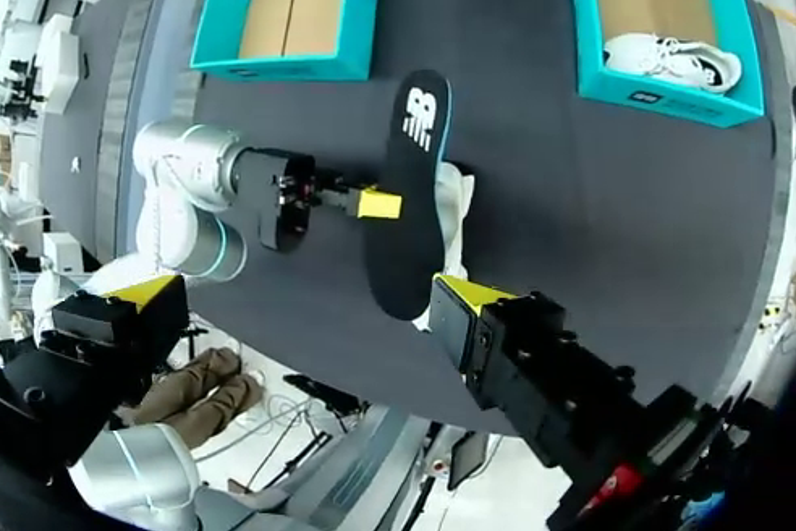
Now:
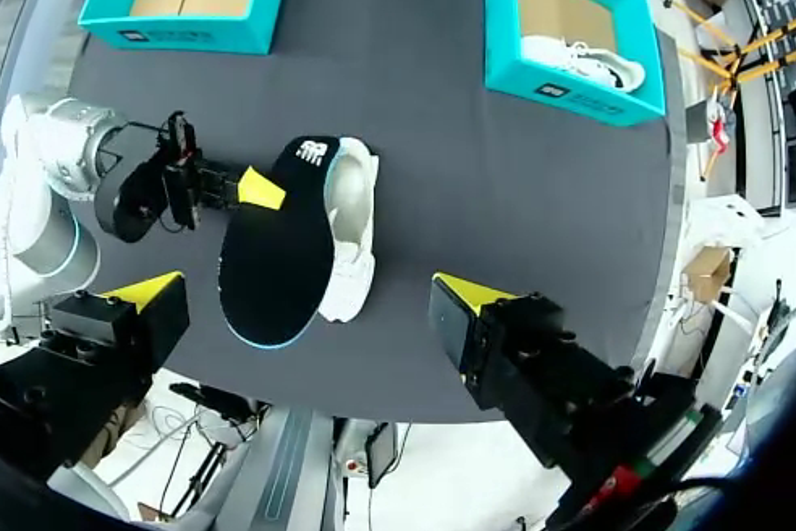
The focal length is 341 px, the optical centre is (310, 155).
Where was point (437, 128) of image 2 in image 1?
[531, 143]
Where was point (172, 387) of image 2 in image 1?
[286, 378]
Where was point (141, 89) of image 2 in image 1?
[258, 117]
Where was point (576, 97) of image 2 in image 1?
[671, 102]
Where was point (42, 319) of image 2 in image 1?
hidden
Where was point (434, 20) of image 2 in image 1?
[522, 28]
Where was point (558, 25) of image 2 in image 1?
[650, 15]
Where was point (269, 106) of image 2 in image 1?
[372, 128]
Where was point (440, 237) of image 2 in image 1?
[532, 254]
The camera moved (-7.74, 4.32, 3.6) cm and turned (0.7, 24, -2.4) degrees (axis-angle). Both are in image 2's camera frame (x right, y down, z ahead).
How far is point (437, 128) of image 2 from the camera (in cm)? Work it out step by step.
In image 1: (531, 143)
Lens distortion: too large to triangulate
Depth by eye: about 55.1 cm
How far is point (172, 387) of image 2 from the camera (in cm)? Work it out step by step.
In image 1: (286, 378)
Lens distortion: too large to triangulate
Depth by eye: about 82.2 cm
